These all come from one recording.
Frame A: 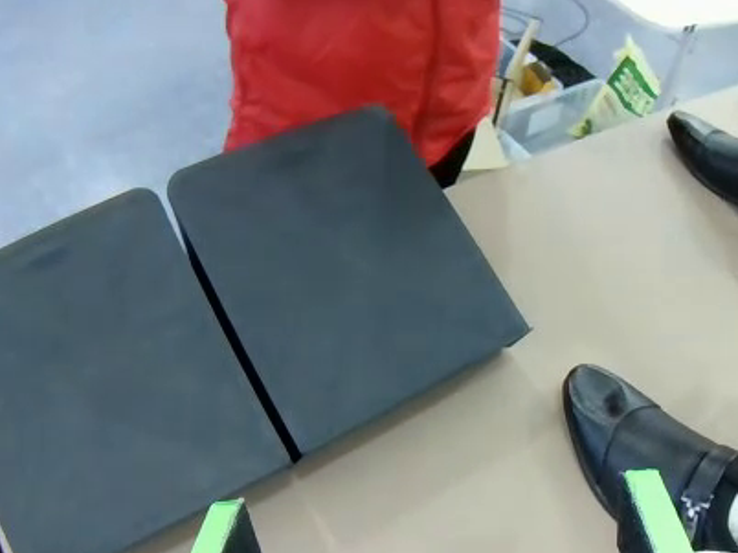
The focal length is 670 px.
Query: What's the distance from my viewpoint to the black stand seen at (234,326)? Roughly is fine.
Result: About 0.49 metres.
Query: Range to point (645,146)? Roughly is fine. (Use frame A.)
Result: About 0.78 metres.
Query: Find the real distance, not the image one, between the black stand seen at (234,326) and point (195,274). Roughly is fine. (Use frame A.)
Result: About 0.06 metres.
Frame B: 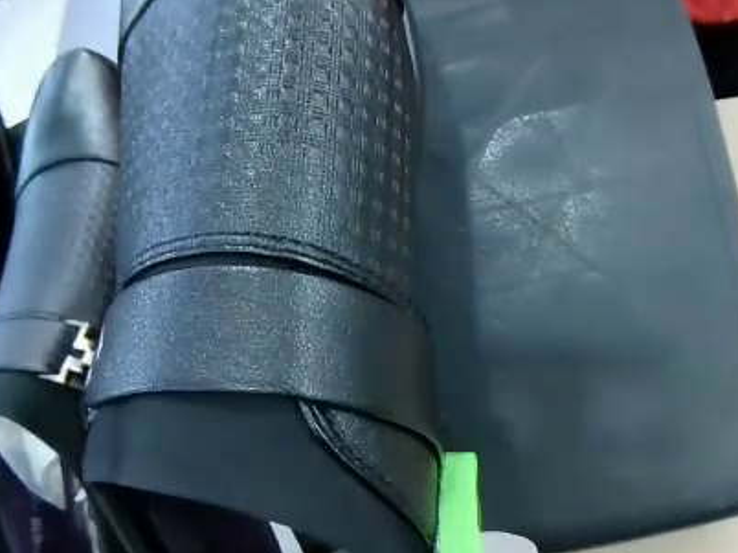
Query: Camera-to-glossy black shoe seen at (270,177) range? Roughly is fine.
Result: About 0.12 metres.
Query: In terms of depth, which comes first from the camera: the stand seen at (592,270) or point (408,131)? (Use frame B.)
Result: Point (408,131).
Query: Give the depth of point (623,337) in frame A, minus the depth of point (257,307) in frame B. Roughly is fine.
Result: 0.50 metres.
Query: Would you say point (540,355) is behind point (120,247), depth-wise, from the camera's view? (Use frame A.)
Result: Yes.
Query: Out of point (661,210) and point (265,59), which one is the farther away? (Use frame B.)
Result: Point (661,210).
